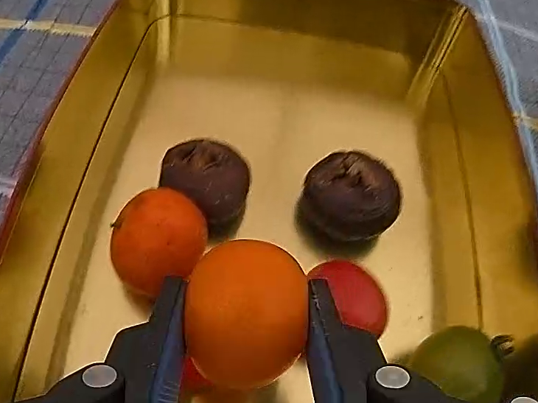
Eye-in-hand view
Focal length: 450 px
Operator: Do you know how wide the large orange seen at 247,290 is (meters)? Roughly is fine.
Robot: 0.03 meters.
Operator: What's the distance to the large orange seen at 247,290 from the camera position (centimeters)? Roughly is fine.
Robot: 10 centimeters.
